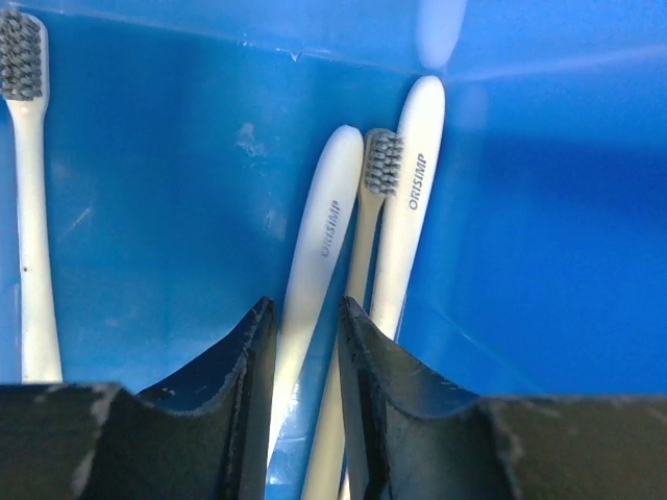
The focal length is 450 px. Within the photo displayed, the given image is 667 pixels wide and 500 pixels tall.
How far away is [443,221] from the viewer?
0.152 meters

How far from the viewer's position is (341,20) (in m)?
0.131

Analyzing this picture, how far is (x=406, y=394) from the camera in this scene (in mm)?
74

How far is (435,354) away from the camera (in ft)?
0.507

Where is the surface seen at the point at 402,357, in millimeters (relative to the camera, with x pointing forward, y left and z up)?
(95, -14, -23)

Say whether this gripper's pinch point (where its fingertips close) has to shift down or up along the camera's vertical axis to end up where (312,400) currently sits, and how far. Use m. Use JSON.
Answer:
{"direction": "down", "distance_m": 0.037}

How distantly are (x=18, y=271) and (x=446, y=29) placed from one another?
0.479 ft

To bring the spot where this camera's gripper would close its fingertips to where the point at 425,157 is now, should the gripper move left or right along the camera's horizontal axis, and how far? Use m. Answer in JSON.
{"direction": "right", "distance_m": 0.038}

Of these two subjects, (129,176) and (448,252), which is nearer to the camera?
(129,176)

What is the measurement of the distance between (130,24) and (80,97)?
0.077 ft

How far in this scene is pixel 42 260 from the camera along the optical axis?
0.392 ft

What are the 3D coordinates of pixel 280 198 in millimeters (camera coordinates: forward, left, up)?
(142, 17, 16)

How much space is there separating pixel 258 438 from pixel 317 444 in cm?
6.8

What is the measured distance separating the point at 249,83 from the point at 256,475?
4.13 inches

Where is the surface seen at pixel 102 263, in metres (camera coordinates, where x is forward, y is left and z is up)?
(0.130, 0.069, -0.004)

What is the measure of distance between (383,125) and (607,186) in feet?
0.221

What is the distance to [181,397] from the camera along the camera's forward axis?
6.9cm

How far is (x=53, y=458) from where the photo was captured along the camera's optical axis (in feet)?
0.098

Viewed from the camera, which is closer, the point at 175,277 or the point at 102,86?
the point at 102,86

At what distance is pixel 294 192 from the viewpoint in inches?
5.62

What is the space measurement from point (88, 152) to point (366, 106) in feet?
0.271

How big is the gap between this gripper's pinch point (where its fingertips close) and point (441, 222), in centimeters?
5.3

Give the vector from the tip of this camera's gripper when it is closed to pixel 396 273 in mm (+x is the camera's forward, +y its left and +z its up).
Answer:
(4, -30, 11)

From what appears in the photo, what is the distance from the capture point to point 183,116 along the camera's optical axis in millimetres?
126

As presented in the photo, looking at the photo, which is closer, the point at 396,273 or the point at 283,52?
the point at 283,52
